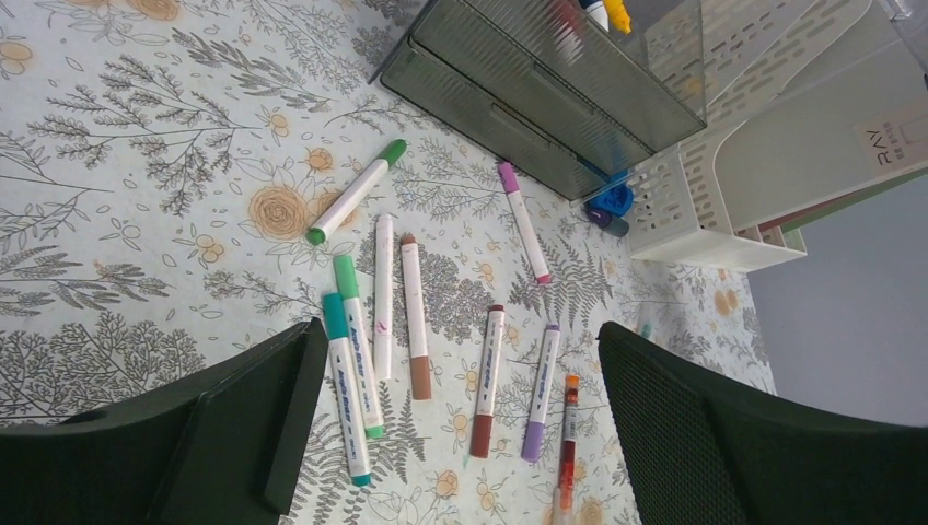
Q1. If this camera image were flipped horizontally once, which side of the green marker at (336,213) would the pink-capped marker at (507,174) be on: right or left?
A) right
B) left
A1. B) left

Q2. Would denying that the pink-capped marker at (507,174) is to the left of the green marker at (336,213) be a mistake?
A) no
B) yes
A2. A) no

